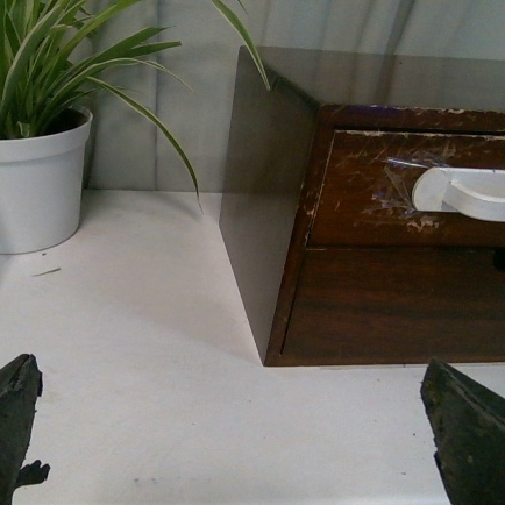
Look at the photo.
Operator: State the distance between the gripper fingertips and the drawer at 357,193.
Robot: About 230 mm.
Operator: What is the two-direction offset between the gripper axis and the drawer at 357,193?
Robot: Right by 101 mm and down by 29 mm.
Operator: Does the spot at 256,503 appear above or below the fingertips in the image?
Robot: Below.
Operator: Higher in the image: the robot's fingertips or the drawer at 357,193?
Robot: The drawer at 357,193.
